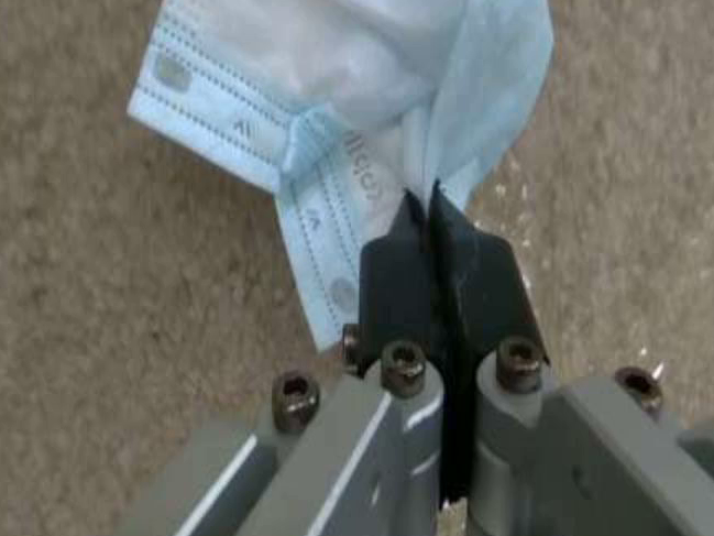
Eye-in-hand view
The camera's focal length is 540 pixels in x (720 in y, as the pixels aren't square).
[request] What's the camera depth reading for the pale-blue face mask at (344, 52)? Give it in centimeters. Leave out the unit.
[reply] 12.9
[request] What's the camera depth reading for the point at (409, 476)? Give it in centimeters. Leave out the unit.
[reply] 9.1
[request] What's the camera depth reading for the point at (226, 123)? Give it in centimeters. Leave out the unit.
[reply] 12.7
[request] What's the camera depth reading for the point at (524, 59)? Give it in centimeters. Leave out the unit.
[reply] 13.6
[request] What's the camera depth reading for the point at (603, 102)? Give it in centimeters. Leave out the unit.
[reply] 18.3
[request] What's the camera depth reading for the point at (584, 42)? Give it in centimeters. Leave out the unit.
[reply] 17.8
